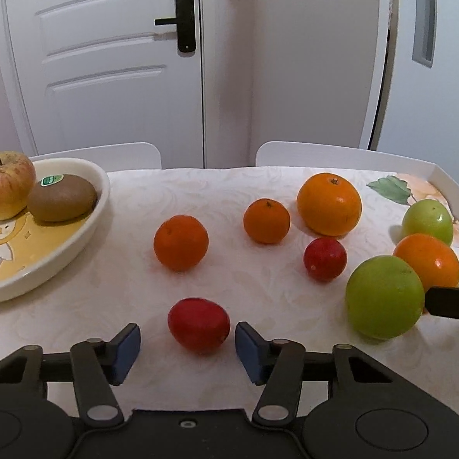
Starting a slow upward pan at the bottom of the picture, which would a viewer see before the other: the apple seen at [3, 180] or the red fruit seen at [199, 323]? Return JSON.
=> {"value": "the red fruit"}
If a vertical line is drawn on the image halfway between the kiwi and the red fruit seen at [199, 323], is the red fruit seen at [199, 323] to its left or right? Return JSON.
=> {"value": "right"}
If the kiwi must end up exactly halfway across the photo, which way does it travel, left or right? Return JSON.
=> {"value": "right"}
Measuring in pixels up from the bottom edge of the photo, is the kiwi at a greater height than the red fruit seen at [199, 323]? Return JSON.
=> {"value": "yes"}
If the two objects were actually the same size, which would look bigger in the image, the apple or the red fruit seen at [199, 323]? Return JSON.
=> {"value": "the red fruit"}
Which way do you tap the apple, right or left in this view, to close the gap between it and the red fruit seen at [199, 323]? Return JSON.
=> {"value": "right"}
